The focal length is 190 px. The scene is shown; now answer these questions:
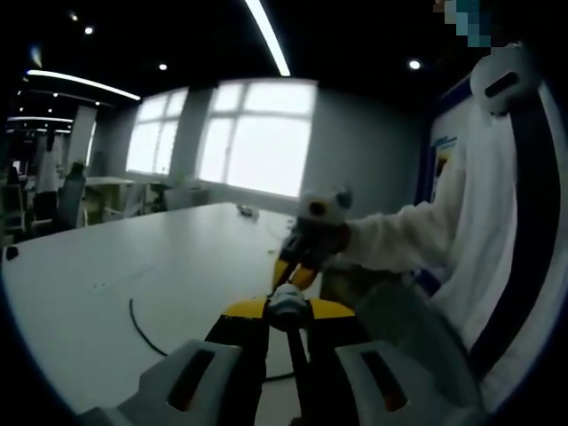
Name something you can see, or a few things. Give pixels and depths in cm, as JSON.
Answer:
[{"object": "gland", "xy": [287, 303], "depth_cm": 9.5}]

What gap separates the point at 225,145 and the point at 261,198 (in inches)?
38.74

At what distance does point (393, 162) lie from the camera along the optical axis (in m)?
2.137

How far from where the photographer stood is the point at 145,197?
2542 millimetres

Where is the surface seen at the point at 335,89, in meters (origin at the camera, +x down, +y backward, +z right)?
(-1.730, -2.124, 0.669)

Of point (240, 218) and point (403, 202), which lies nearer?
point (240, 218)

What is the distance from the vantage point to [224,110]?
98.14 inches

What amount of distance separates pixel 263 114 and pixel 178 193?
1.681m

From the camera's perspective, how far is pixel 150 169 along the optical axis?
9.340 feet

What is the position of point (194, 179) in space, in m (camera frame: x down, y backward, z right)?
(-0.545, -2.685, -1.449)

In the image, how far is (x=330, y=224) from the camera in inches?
11.54

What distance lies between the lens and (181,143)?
264.6 centimetres

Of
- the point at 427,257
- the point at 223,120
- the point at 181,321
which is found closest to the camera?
the point at 427,257

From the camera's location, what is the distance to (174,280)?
0.498 m

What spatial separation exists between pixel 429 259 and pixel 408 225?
0.085 meters

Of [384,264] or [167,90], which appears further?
[167,90]

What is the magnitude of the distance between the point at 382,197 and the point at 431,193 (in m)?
0.708

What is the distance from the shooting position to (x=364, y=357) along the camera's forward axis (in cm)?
5.1
